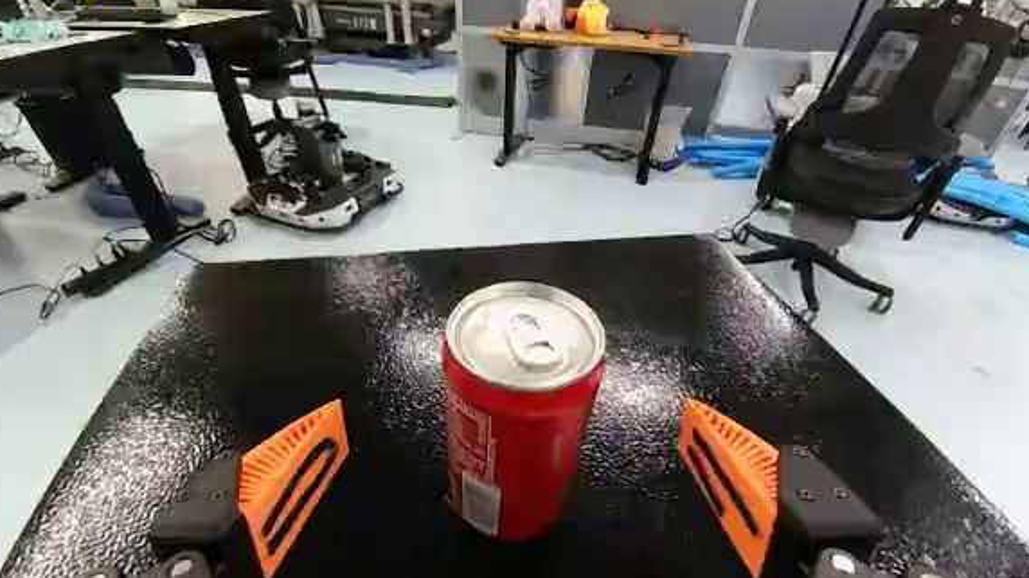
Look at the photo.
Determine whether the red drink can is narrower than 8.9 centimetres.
yep
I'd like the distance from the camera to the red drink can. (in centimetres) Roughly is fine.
It's 15 centimetres away.
